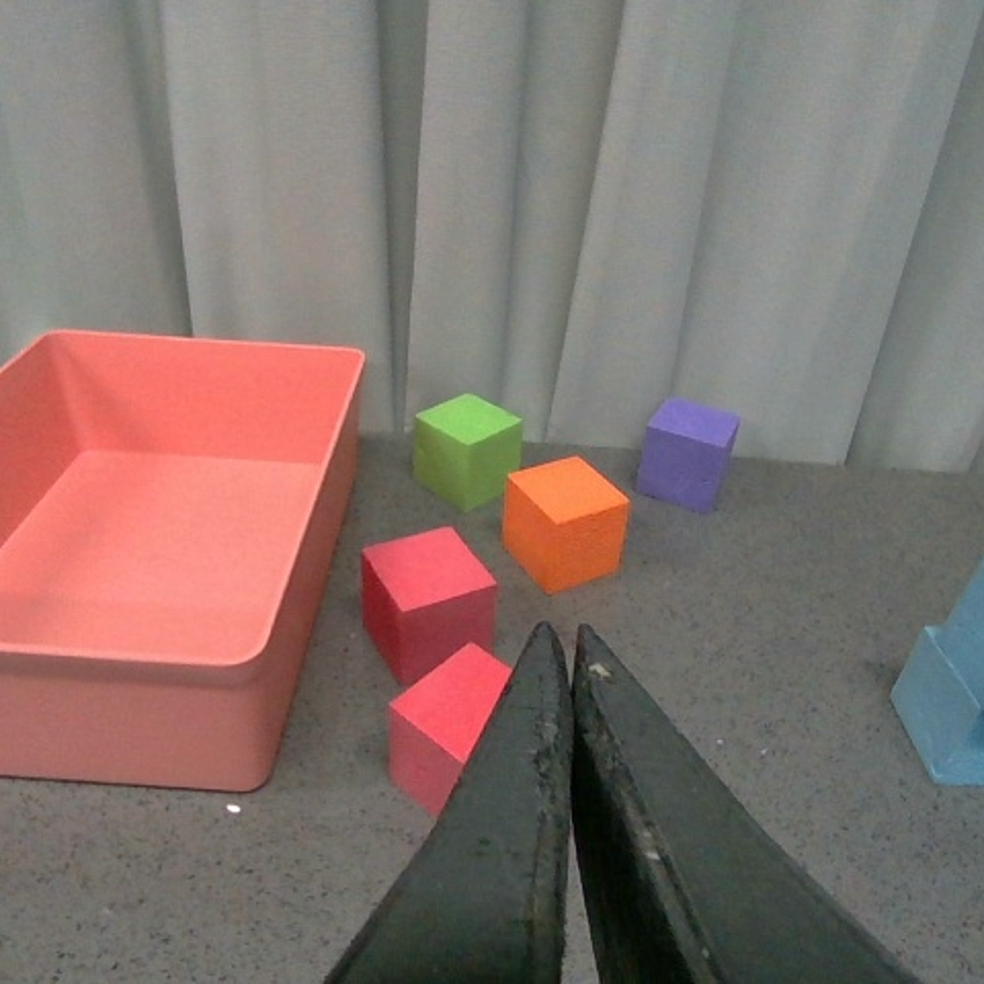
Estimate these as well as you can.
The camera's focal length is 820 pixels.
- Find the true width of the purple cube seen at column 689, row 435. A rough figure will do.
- Around 6 centimetres across.
